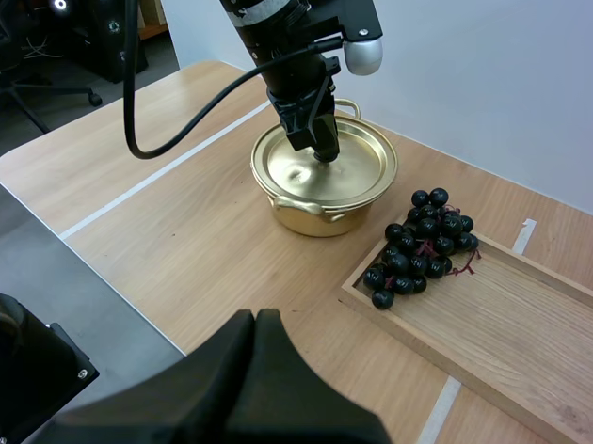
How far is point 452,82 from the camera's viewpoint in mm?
481

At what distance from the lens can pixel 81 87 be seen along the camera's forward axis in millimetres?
1840

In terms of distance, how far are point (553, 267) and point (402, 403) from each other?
9.74 inches

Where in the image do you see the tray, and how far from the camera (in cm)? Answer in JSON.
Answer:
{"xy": [520, 317], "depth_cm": 36.3}

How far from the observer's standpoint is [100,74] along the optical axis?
2.071 m

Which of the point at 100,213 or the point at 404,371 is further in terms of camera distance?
the point at 100,213

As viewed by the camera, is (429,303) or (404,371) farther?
(429,303)

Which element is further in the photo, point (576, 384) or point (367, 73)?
point (576, 384)

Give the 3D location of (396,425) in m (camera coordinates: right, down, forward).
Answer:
(0.085, 0.173, 0.305)

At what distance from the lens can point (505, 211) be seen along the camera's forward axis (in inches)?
18.60

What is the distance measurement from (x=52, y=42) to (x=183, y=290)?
2.472 meters

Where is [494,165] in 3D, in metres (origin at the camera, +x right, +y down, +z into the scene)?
(0.279, -0.080, 0.512)

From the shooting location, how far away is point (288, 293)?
0.392 meters

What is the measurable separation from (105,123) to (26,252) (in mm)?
992

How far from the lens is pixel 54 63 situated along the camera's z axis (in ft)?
7.125

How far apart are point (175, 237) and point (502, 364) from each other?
37.1cm

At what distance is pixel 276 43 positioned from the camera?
0.957ft

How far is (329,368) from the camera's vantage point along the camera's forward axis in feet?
1.109
